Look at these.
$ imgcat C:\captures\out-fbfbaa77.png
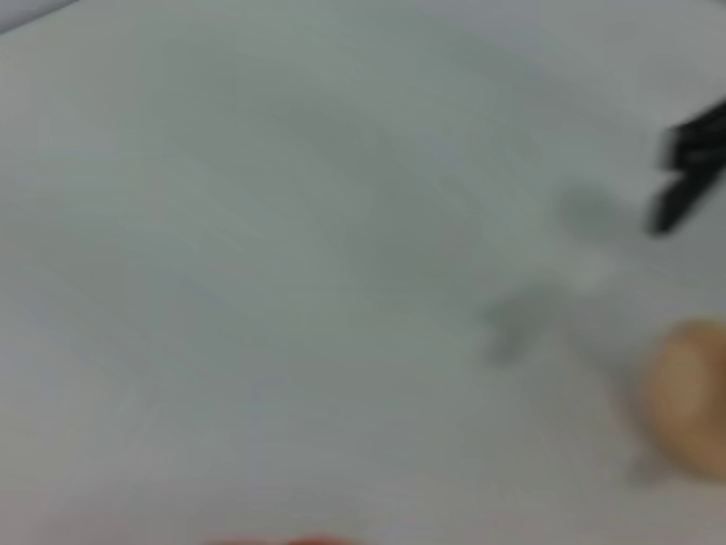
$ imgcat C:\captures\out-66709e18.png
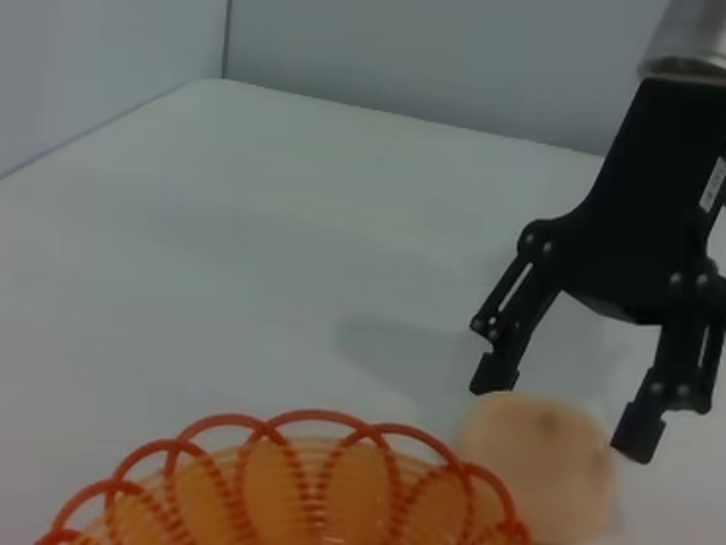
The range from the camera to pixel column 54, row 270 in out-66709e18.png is 61.2 centimetres.
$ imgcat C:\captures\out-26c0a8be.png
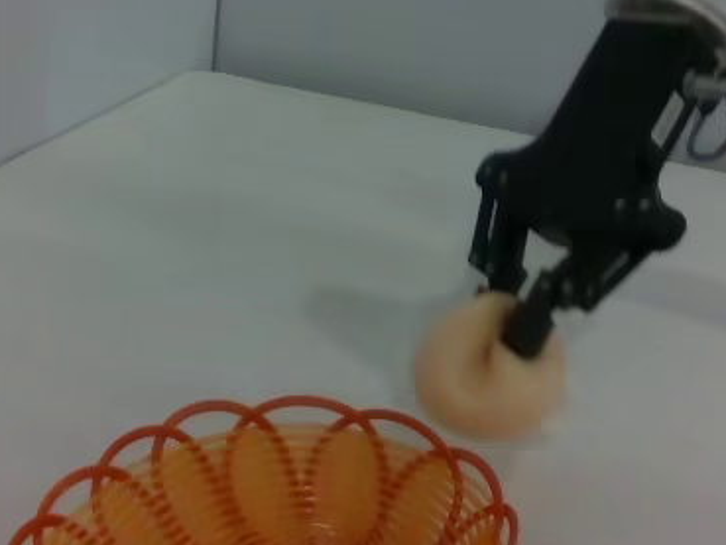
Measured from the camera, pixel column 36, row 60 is 72.0 centimetres away.
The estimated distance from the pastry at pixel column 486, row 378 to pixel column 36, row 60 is 38.5 centimetres.
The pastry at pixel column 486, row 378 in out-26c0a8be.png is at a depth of 48.1 centimetres.
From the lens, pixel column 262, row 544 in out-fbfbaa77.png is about 38.1 centimetres away.
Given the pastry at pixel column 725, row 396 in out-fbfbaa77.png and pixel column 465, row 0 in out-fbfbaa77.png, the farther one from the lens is pixel column 465, row 0 in out-fbfbaa77.png.
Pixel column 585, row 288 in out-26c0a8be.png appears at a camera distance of 46.6 centimetres.
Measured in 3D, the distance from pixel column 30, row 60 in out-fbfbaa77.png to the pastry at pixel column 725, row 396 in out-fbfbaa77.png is 33.6 centimetres.
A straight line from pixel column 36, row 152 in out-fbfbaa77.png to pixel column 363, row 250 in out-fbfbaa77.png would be 14.5 centimetres long.
